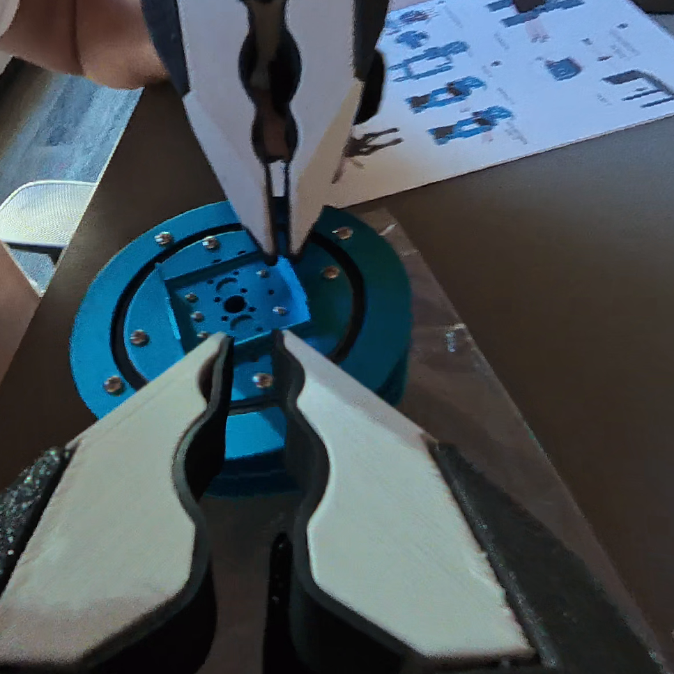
Looking through the camera, the counter located at (x=604, y=304) is about 29 centimetres away.
Taking depth into account, the counter located at (x=604, y=304) and the spot at (x=431, y=68) are 23 centimetres apart.
The spot at (x=67, y=149) sits deeper in the scene than the spot at (x=102, y=540), by 174 centimetres.
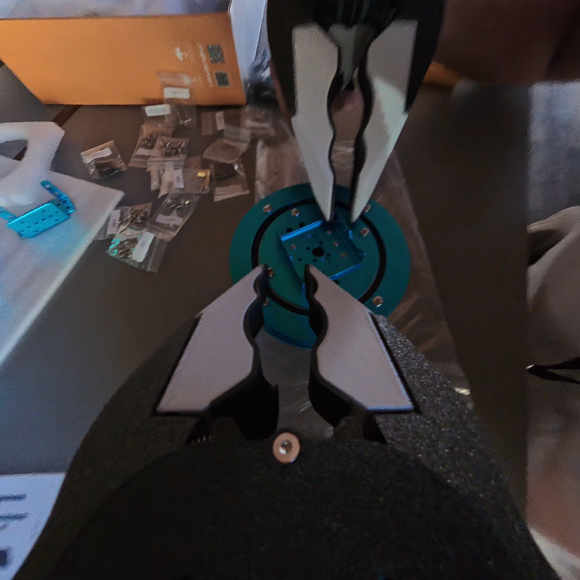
Looking through the camera, the spot at (x=351, y=91) is about 19 centimetres away.
Taking depth into account, the blue disc located at (x=395, y=260) and the orange box located at (x=110, y=59) are 39 centimetres apart.
The spot at (x=469, y=376) sits deeper in the scene than the blue disc located at (x=395, y=260), by 5 centimetres.
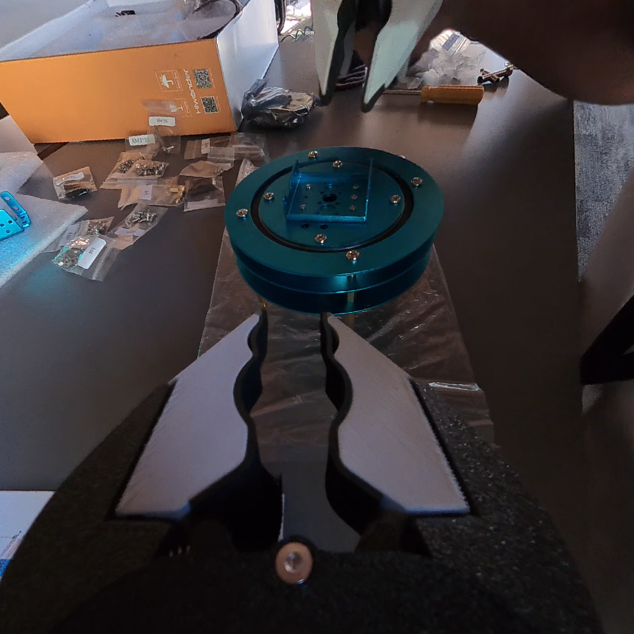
Looking through the camera, the square blue bracket located at (x=327, y=206) is about 19 centimetres away.
Taking depth into account, the yellow-handled screwdriver located at (x=452, y=94) and the spot at (x=27, y=15) are 60 centimetres apart.
